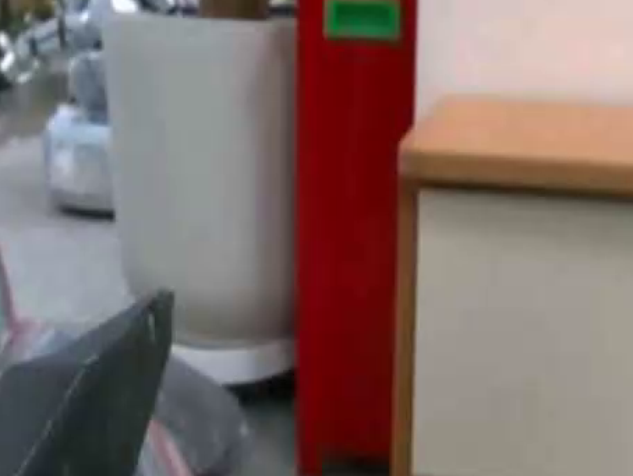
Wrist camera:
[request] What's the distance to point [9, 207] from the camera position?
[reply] 87.7 inches
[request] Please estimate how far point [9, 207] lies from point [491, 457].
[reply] 83.6 inches
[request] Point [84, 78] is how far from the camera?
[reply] 82.8 inches
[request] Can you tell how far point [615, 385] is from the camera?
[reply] 14.2 inches
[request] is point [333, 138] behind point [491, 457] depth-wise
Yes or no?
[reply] yes
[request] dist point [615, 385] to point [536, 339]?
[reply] 1.9 inches
